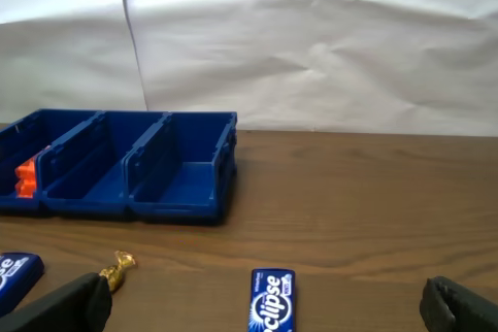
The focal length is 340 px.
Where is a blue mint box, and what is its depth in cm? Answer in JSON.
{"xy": [271, 328], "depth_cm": 24.9}
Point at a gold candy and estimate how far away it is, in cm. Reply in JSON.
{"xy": [118, 274], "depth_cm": 31.1}
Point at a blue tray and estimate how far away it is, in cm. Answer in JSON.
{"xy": [142, 163], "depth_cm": 38.5}
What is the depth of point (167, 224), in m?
0.392
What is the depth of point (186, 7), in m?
0.527
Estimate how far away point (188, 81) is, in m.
0.592
